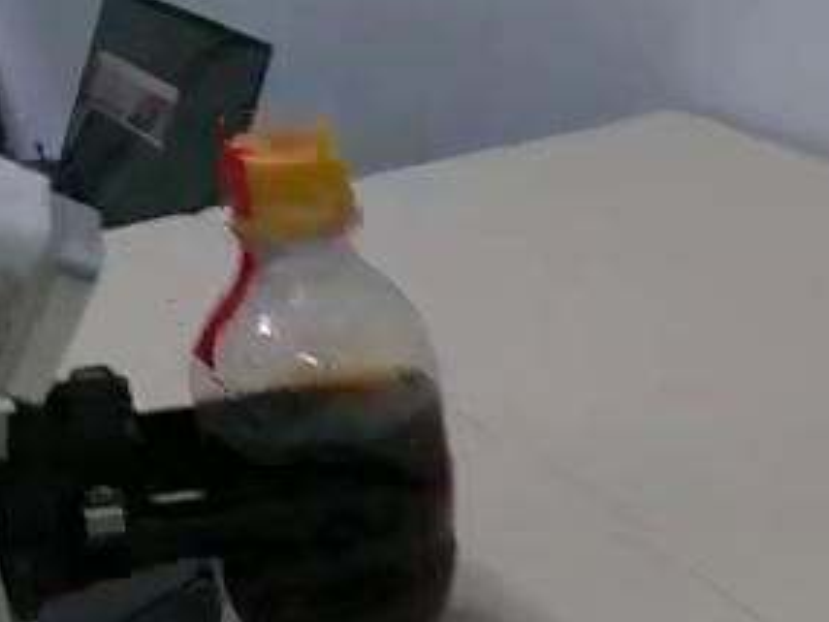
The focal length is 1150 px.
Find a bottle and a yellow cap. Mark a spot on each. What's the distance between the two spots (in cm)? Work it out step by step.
Bottle: at (318, 356), depth ≈ 29.0 cm
Yellow cap: at (286, 181), depth ≈ 28.3 cm
Difference across the image ≈ 4.3 cm
Depth difference = 29.0 − 28.3 = 0.7 cm
Distance = √(difference across the image² + depth difference²) = √(4.3² + 0.7²) = 4.4 cm
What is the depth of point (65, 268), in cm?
26.6
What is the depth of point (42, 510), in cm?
28.1
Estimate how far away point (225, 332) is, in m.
0.295
